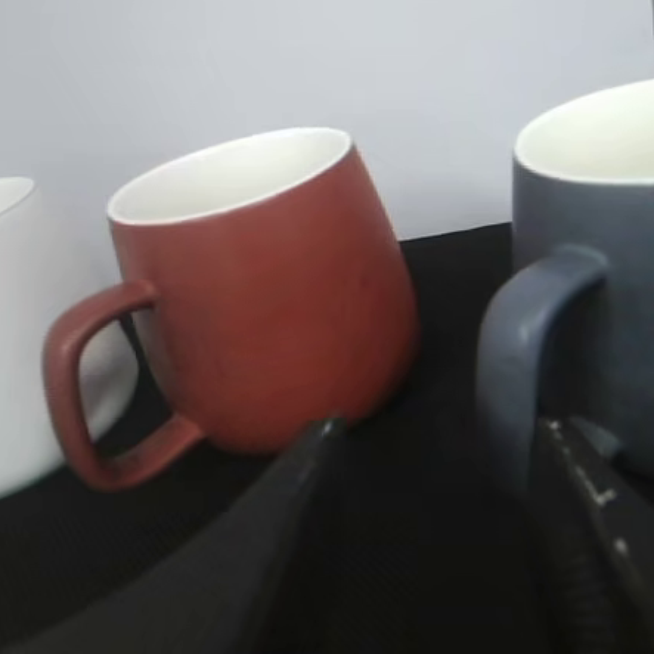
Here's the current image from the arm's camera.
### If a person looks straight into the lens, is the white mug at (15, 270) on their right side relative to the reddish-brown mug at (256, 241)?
yes

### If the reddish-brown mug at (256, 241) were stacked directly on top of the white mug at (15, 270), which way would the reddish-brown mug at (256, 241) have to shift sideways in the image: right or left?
left

